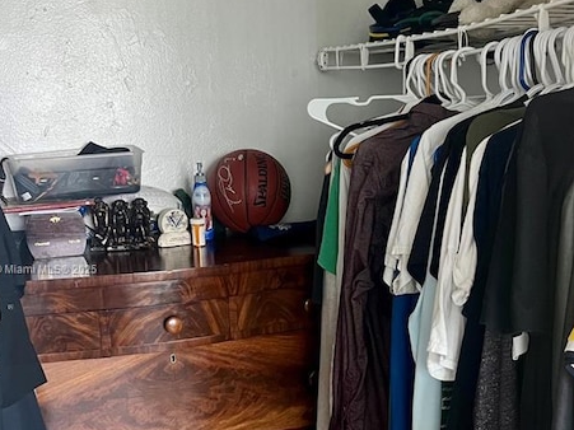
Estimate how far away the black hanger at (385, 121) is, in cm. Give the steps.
Endpoints: (329, 158), (434, 94)
Actual size ≈ 28.0 cm
Size in pixels = sqrt((434 - 329)^2 + (158 - 94)^2) = 123 px
Focal length ≈ 810 px
Depth = focal length * actual size / size in pixels = 810 * 28.0 / 123 = 184.4 cm
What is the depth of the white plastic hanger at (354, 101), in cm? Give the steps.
Endpoints: (312, 98), (416, 98)
Actual size ≈ 25.6 cm
Size in pixels = 416 - 312 = 104 px
Depth = focal length * actual size / size in pixels = 810 * 25.6 / 104 = 199.4 cm
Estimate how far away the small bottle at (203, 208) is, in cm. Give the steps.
Endpoints: (199, 162), (206, 244)
Actual size ≈ 22.1 cm
Size in pixels = sqrt((206 - 199)^2 + (244 - 162)^2) = 82 px
Depth = focal length * actual size / size in pixels = 810 * 22.1 / 82 = 218.3 cm
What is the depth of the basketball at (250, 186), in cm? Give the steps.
Endpoints: (246, 148), (246, 233)
Actual size ≈ 23.4 cm
Size in pixels = 233 - 148 = 85 px
Depth = focal length * actual size / size in pixels = 810 * 23.4 / 85 = 223.0 cm
